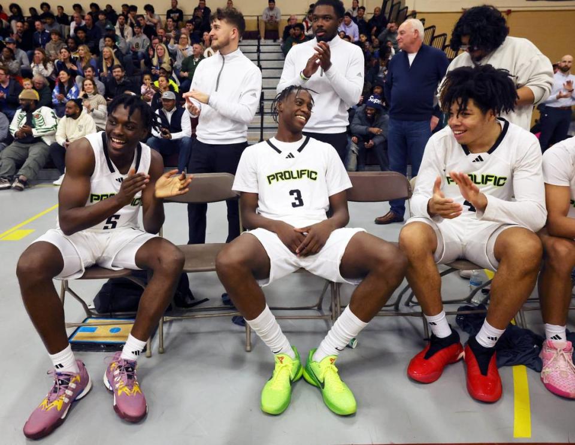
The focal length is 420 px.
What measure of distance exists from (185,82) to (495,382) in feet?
27.3

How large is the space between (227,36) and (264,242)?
1.58m

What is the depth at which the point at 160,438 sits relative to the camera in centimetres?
178

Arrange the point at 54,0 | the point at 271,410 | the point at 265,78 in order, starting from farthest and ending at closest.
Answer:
the point at 54,0 > the point at 265,78 > the point at 271,410

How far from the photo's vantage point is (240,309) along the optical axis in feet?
6.74

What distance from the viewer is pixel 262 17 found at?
12.8 m

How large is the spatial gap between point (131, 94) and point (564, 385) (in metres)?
2.64

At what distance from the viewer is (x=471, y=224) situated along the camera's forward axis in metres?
2.30

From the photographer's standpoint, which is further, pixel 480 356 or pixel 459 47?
pixel 459 47

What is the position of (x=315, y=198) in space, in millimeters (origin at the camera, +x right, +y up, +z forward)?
(156, 134, 2363)

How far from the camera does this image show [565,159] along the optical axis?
2189 mm

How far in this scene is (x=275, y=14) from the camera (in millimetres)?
12555

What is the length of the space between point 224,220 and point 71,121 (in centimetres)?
377

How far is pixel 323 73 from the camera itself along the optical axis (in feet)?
9.71

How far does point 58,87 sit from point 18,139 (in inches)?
92.3

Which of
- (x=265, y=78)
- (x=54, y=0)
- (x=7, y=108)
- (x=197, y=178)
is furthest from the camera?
(x=54, y=0)

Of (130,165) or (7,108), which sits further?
(7,108)

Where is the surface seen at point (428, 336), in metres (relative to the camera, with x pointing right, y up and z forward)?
(0.84, -0.67, 2.50)

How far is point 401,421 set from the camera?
1.87 metres

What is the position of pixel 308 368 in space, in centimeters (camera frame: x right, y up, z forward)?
(11, -75, 215)

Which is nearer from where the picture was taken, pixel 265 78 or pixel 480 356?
pixel 480 356

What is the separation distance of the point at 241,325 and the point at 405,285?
4.33 ft

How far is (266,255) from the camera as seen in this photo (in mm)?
2107
